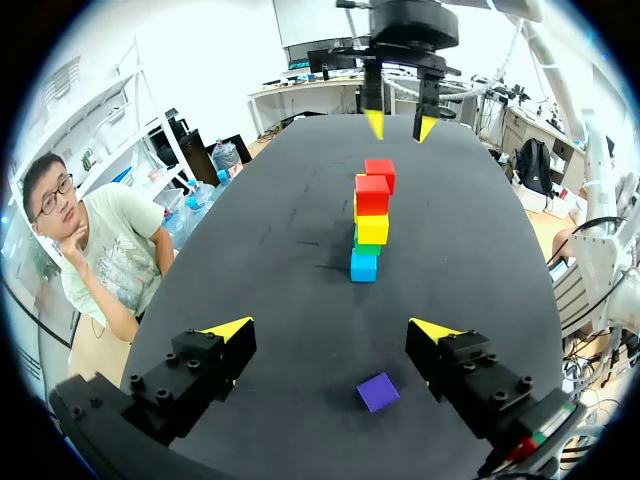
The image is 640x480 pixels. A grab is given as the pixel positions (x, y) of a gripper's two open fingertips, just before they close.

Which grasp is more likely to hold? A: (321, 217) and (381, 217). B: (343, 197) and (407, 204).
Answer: B

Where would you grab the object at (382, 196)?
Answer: [[348, 198], [400, 205]]

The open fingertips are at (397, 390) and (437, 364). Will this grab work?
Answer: No

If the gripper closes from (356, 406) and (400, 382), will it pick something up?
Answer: Yes

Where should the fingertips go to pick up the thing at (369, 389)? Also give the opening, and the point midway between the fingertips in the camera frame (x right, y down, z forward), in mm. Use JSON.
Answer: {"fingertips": [[353, 404], [399, 379]], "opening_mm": 52, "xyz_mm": [47, 147, 168]}

